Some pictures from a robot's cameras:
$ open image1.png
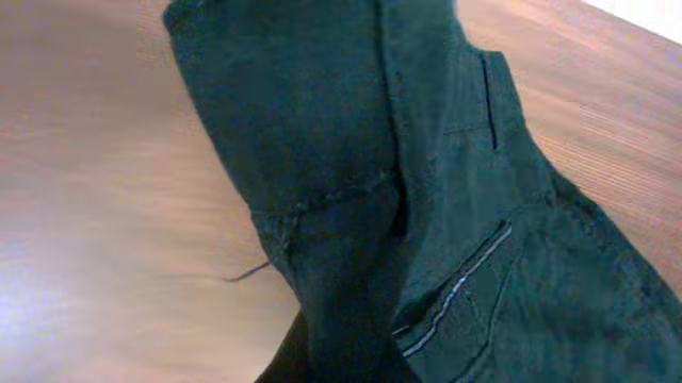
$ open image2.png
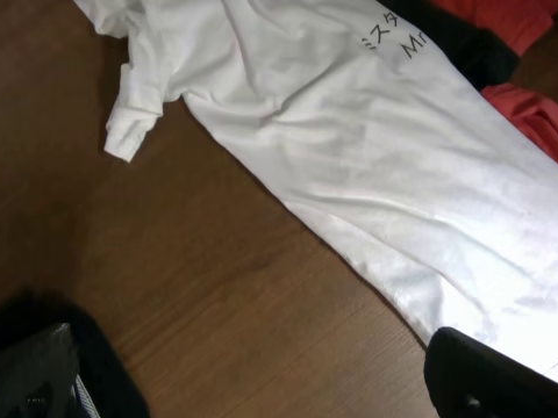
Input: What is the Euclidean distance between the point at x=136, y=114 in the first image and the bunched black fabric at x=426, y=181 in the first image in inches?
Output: ~7.4 in
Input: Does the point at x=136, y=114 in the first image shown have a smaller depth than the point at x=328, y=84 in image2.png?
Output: yep
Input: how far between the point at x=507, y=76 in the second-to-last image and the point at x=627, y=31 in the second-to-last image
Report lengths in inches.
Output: ~4.5 in
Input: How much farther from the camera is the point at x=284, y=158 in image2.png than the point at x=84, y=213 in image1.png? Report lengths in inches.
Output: 4.5 in
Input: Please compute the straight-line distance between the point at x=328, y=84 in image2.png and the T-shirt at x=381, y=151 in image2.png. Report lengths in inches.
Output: ~2.8 in
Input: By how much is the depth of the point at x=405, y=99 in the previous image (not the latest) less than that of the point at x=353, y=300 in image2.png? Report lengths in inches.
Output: 3.0 in
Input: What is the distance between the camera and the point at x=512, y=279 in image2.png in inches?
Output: ~11.9 in
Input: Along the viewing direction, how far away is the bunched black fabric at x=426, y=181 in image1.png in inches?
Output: ~9.1 in
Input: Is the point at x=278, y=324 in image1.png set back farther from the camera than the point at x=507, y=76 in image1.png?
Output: nope
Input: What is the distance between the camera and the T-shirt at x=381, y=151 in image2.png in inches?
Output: ~12.1 in
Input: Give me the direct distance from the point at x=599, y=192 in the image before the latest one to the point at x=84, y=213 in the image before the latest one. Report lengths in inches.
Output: ~13.6 in
